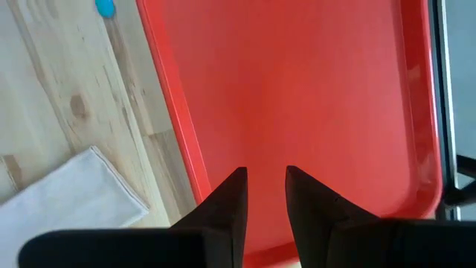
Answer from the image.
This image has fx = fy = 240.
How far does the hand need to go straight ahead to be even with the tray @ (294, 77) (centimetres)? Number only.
23.9
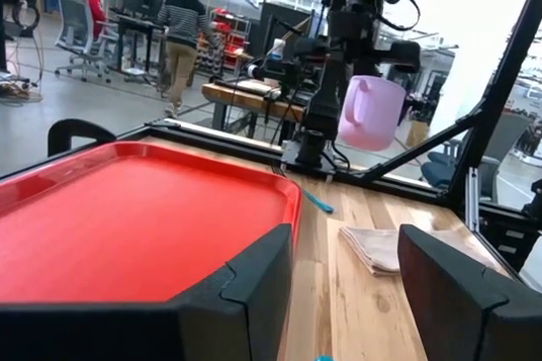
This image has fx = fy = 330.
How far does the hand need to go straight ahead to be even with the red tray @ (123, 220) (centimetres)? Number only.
27.1
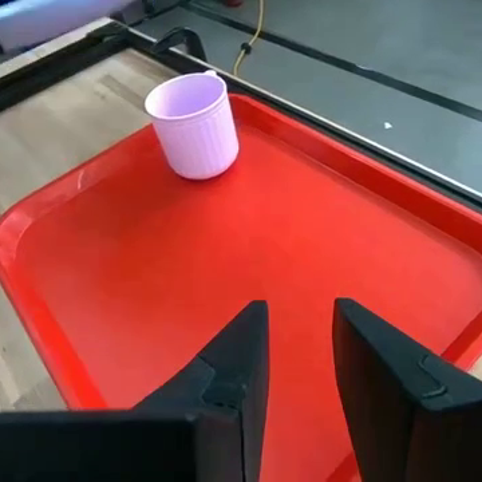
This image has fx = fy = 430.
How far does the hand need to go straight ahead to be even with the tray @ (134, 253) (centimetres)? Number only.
31.1
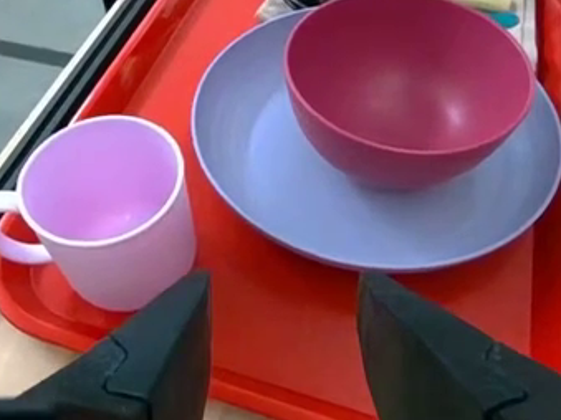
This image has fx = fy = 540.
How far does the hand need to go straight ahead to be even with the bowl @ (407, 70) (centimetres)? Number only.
29.9
